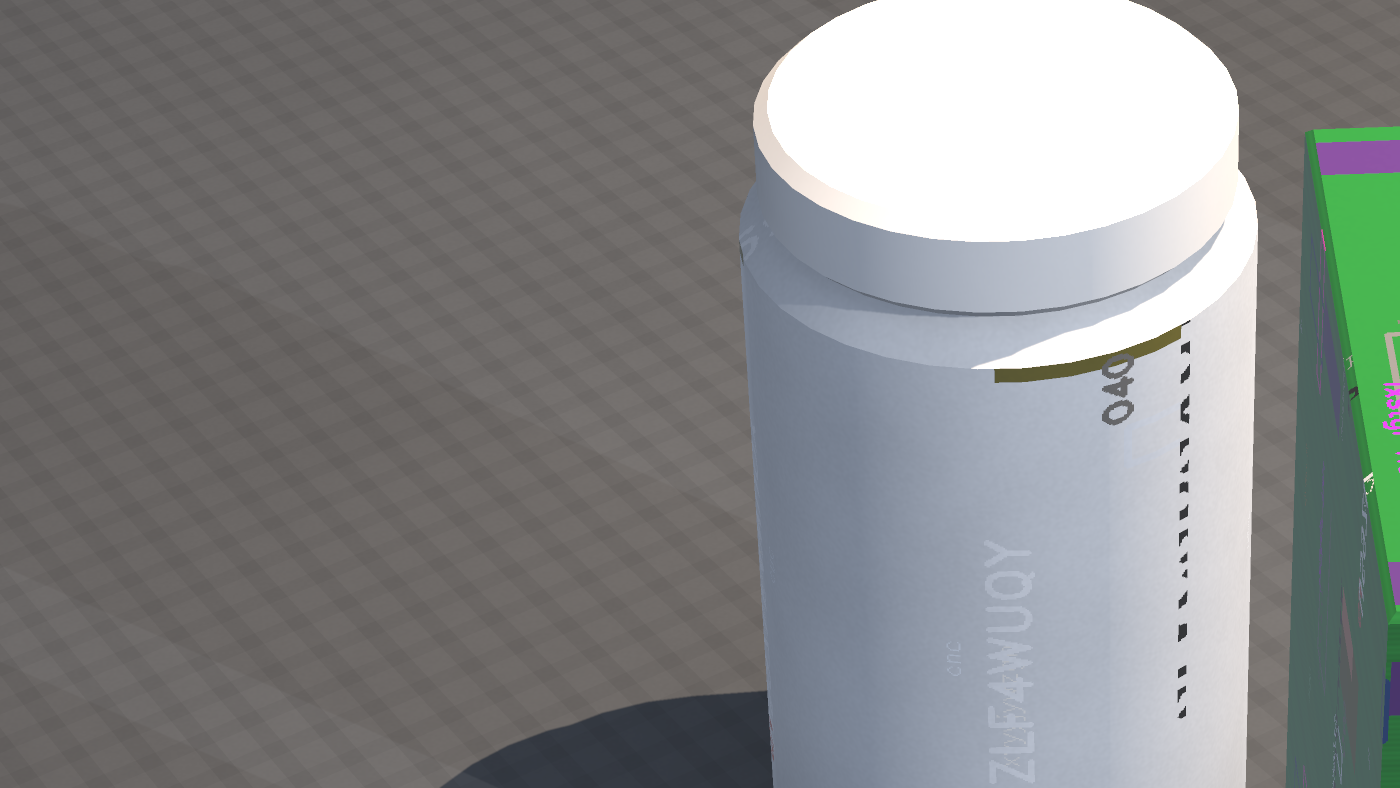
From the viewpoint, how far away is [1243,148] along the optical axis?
79.5cm

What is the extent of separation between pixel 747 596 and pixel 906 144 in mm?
149

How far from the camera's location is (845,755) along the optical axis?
23.75 inches

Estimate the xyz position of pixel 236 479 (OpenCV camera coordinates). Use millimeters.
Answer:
(-80, 15, 728)

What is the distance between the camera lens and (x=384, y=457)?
2.397 feet

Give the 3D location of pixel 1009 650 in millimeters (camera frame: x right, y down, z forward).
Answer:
(42, 35, 580)

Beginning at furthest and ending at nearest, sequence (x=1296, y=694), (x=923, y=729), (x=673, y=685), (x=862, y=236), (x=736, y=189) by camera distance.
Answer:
(x=736, y=189)
(x=673, y=685)
(x=923, y=729)
(x=862, y=236)
(x=1296, y=694)

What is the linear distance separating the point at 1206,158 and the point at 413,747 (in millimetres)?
180

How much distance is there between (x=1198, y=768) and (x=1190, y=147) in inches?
3.94

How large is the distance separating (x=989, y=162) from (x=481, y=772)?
15.6cm

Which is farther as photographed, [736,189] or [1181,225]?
[736,189]

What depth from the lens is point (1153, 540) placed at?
0.576m

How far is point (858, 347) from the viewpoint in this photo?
55.8 cm

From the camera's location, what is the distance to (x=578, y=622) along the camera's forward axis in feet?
2.265

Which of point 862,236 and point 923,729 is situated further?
point 923,729

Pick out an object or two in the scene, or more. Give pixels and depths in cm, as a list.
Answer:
- jar (1002, 399): 55.5 cm

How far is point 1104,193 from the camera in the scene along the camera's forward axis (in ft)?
1.800

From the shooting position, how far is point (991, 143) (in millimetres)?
560
